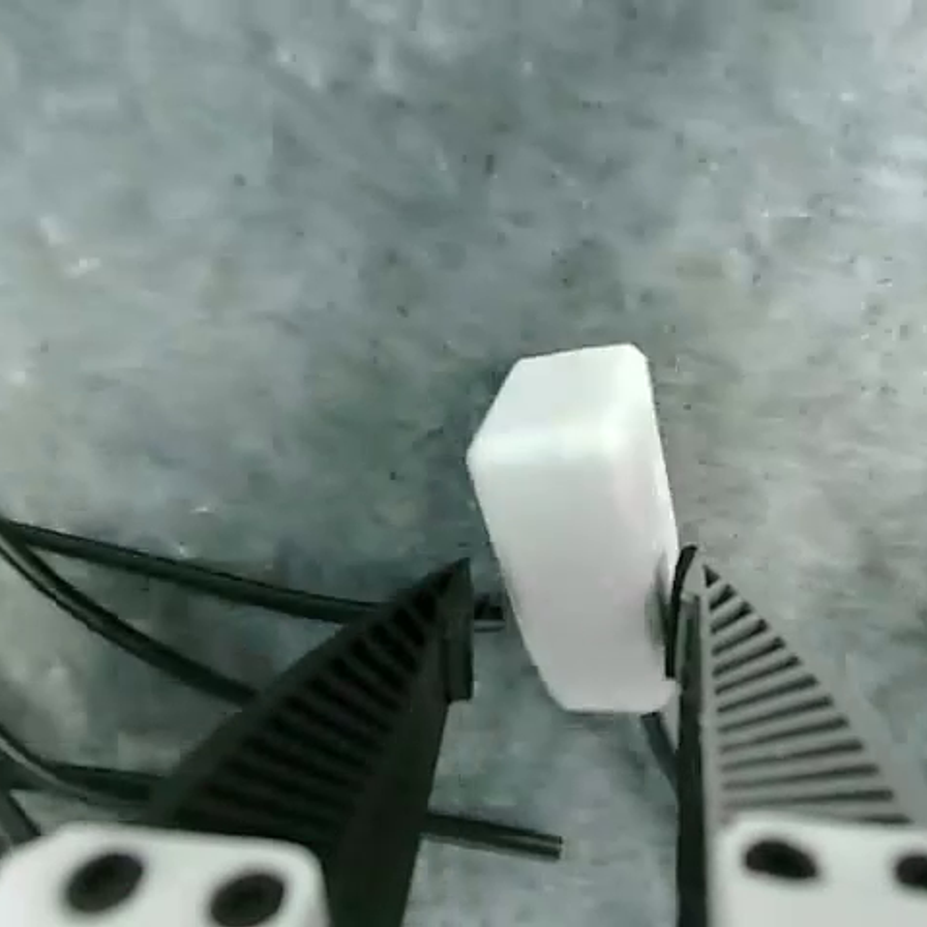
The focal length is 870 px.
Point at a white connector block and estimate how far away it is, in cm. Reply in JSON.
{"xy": [566, 453], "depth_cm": 10.8}
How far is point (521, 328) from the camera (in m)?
0.133
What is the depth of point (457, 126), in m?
0.124
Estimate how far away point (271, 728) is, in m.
0.094
